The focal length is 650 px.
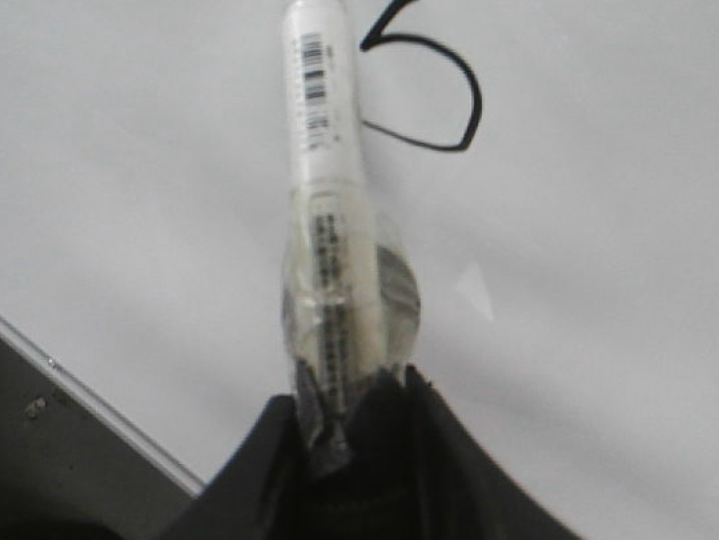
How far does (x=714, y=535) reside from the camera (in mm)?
203

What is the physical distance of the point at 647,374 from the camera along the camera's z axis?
0.618ft

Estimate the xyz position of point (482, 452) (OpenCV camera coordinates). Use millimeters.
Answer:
(17, 25, 90)

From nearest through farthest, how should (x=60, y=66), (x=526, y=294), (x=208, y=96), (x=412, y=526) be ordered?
(x=412, y=526) → (x=526, y=294) → (x=208, y=96) → (x=60, y=66)

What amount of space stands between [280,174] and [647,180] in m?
0.111

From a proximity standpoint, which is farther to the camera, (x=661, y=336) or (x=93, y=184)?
(x=93, y=184)

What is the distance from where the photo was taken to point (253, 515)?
0.076 m

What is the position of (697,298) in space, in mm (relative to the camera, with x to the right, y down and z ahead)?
(88, 7, 174)

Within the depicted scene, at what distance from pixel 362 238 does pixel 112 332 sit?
246 millimetres

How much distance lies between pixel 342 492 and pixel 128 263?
230mm

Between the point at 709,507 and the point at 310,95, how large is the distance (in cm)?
17.3

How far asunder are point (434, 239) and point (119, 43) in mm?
127

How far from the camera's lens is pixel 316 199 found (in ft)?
0.359

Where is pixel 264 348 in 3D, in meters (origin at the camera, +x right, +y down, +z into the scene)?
(-0.039, 0.032, 0.268)

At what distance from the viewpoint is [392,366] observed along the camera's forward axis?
4.46 inches

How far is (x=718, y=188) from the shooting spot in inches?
6.35

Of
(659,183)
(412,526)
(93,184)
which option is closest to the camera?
(412,526)

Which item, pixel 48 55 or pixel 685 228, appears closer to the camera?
pixel 685 228

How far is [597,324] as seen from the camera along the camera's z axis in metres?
0.189

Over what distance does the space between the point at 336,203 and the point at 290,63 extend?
0.085ft

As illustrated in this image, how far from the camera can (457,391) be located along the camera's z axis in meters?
0.226

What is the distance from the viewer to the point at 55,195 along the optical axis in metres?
0.288

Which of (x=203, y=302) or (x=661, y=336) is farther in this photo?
(x=203, y=302)
